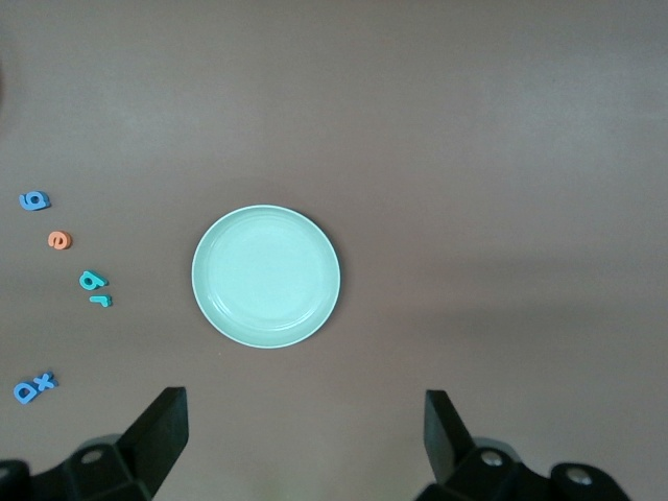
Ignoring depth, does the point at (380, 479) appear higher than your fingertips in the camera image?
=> No.
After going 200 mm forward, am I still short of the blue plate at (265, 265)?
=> Yes.
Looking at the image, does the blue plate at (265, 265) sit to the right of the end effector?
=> No.
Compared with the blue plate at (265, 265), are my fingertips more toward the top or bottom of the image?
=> Bottom.
